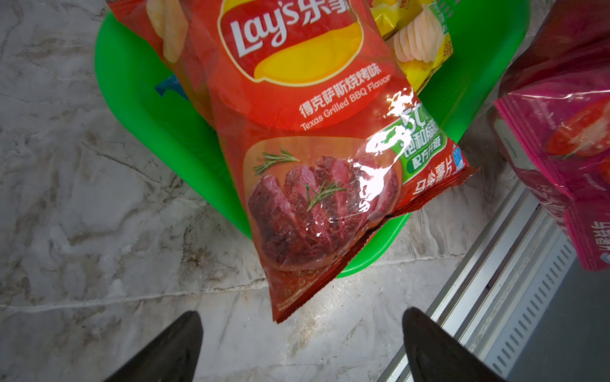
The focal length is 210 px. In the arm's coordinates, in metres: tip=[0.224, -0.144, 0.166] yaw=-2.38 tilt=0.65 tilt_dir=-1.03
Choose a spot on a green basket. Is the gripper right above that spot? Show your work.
Green basket: at (488, 25)
Spot straight below the gripper: (298, 308)
Error right in the picture: about 0.226 m
Error up in the picture: about 0.252 m
Picture right, in the arm's axes = (cos(yaw), sin(yaw)) = (cos(-2.38), sin(-2.38)) = (-0.724, -0.690)
Picture up, in the arm's axes = (-sin(yaw), cos(yaw)) = (0.690, -0.724)
Move = error right * picture right + error up * picture up = 0.226 * (-0.724, -0.690) + 0.252 * (0.690, -0.724) = (0.010, -0.338) m
Goal = tip + move = (0.224, -0.144) + (0.010, -0.338) = (0.234, -0.482) m
Distance to move = sqrt(0.010^2 + (-0.338)^2) = 0.338 m
Lined up (within 0.02 m)? 0.338 >= 0.02, so no
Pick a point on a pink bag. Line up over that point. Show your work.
Pink bag: at (553, 104)
Spot straight below the gripper: (298, 308)
Error right in the picture: about 0.180 m
Error up in the picture: about 0.118 m
Picture right, in the arm's axes = (cos(yaw), sin(yaw)) = (cos(-2.38), sin(-2.38)) = (-0.724, -0.690)
Picture up, in the arm's axes = (-sin(yaw), cos(yaw)) = (0.690, -0.724)
Move = error right * picture right + error up * picture up = 0.180 * (-0.724, -0.690) + 0.118 * (0.690, -0.724) = (-0.049, -0.210) m
Goal = tip + move = (0.224, -0.144) + (-0.049, -0.210) = (0.175, -0.354) m
Distance to move = sqrt((-0.049)^2 + (-0.210)^2) = 0.216 m
Lined up before the move (within 0.02 m)? 0.216 >= 0.02, so no
